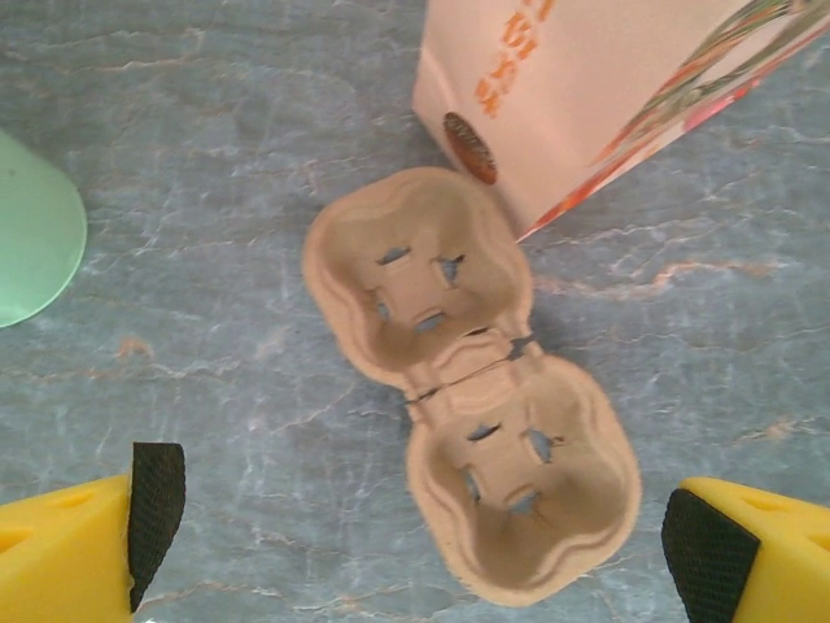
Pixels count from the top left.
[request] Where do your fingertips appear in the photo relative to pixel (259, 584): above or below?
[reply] above
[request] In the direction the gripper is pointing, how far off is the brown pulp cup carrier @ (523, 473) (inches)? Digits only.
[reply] 5.9
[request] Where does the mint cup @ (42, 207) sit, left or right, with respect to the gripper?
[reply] left
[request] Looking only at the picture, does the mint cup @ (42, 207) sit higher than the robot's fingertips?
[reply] yes
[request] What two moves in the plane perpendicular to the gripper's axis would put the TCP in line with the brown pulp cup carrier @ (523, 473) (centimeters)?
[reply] 6.1 right, then 13.3 down
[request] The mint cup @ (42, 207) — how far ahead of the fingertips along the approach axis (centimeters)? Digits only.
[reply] 17.9
